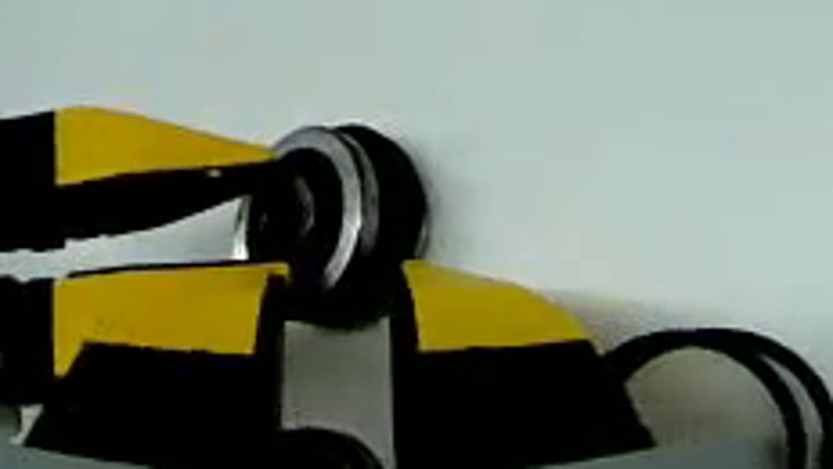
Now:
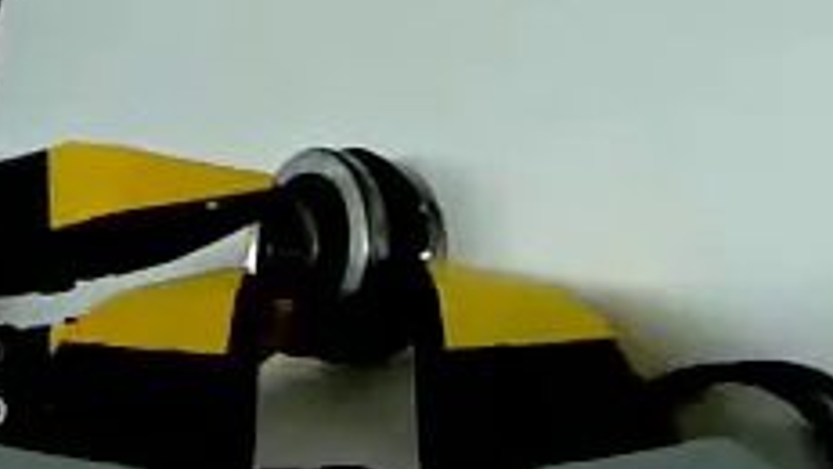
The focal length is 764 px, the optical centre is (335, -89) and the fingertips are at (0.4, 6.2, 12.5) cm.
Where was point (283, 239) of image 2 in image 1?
[276, 208]
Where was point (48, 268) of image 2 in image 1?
[49, 226]
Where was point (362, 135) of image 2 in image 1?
[354, 112]
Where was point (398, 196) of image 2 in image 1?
[392, 173]
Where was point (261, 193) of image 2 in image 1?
[260, 164]
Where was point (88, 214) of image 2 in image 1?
[92, 174]
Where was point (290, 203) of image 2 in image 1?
[288, 177]
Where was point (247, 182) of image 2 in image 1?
[245, 153]
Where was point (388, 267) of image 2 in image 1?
[377, 241]
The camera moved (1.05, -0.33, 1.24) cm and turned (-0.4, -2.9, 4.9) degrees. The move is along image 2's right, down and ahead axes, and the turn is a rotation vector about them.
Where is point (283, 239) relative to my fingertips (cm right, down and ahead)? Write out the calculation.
Same point in image 1: (276, 208)
Lens distortion: large, but it mostly cancels out here
With the camera's turn undone = (276, 208) rotated by (0.4, 2.9, -4.9) degrees = (340, 204)
Disparity in x = 340 - 283 = 57 px
Pixels from centre = 340 - 335 = 5 px
Depth = (focal length · move right - pixels from centre · move ahead) / disparity = (764 · 1.05 - 5 · 1.24) / 57 = (802.2 - 6.2) / 57 = 796 / 57 = 14.0 cm
Right of the camera ≈ -1.0 cm
Down from the camera ≈ 6.4 cm
From the fingertips = (right, down, depth) - fingertips = (-1.0, 6.4, 14.0) - (0.4, 6.2, 12.5) = (-1.4, 0.2, 1.5) cm
Would closing now pinch that exact spot? maybe
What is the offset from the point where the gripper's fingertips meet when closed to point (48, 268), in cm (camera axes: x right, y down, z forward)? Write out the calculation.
Same point in image 1: (49, 226)
Lens distortion: too large to triangulate
Depth ≈ 13.8 cm
Right of the camera ≈ -5.9 cm
Down from the camera ≈ 7.4 cm
From the fingertips = (right, down, depth) - fingertips = (-5.9, 7.4, 13.8) - (0.4, 6.2, 12.5) = (-6.3, 1.2, 1.3) cm
Would closing now pinch that exact spot? no
